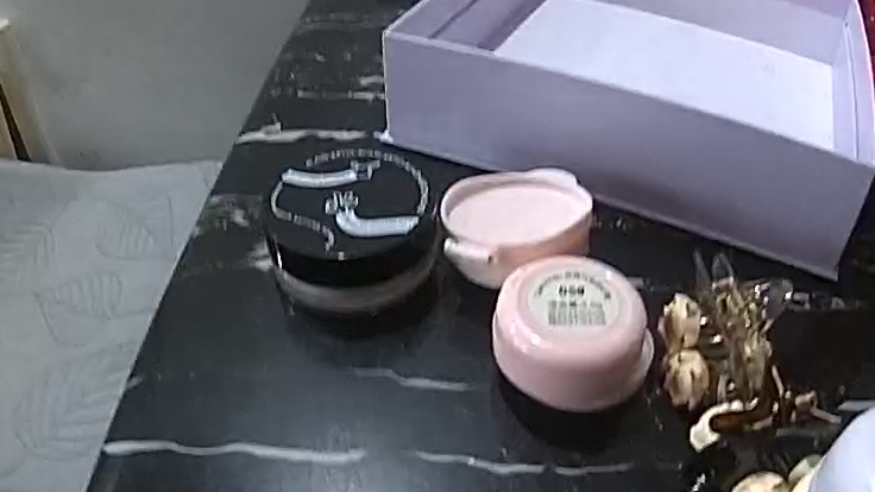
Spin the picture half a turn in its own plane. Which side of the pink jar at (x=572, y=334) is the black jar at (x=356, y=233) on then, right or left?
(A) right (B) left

(A)

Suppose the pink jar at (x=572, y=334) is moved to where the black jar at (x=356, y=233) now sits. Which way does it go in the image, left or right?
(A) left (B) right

(A)

